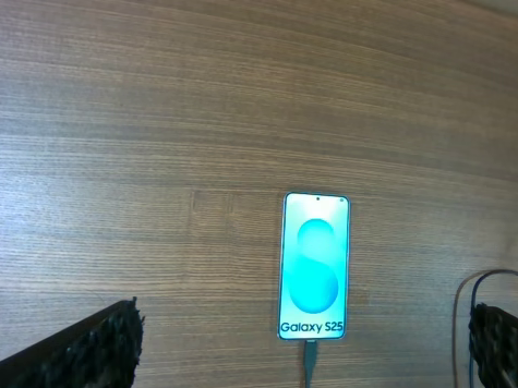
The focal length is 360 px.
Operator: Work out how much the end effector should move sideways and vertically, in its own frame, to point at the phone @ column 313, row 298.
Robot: 0.1 cm to the right, then 17.6 cm down
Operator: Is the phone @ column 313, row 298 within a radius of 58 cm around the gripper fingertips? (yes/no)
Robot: yes
